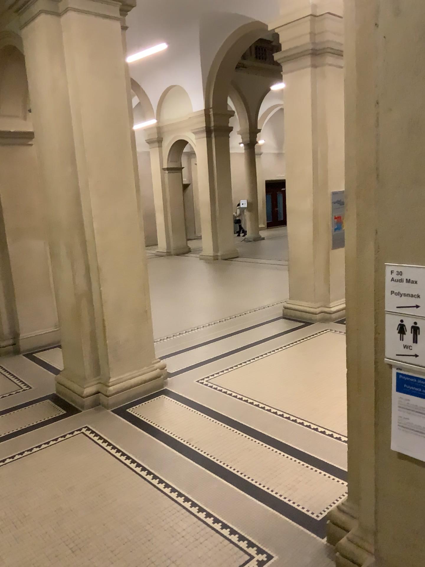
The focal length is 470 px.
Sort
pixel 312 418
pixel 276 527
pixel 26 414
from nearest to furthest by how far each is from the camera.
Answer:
pixel 276 527
pixel 312 418
pixel 26 414

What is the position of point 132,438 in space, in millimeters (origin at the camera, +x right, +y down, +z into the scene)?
(-713, 1460, 4250)

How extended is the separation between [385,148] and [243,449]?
9.43 feet

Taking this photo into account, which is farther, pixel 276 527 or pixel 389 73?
pixel 276 527

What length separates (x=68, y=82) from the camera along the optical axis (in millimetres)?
4531

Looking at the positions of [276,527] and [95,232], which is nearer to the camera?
[276,527]

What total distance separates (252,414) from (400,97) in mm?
3400

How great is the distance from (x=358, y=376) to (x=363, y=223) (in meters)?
0.86

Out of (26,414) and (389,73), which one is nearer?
(389,73)

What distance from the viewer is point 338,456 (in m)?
3.77

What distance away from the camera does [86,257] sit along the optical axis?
16.0 feet

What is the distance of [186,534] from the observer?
304cm

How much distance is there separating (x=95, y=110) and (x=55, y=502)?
356cm

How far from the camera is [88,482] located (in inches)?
143

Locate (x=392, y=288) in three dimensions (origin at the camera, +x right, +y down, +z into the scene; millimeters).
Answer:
(787, 47, 2049)

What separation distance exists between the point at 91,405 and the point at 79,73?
3.36m

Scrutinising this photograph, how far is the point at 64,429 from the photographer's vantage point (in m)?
4.45

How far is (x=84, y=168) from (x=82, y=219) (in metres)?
0.51

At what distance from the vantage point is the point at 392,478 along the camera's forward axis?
2211 millimetres

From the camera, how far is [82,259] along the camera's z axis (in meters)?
4.85

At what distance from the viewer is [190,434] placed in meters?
4.28

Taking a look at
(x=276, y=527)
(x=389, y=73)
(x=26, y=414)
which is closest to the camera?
(x=389, y=73)

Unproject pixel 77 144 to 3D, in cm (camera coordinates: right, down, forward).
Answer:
(-132, -131, 461)
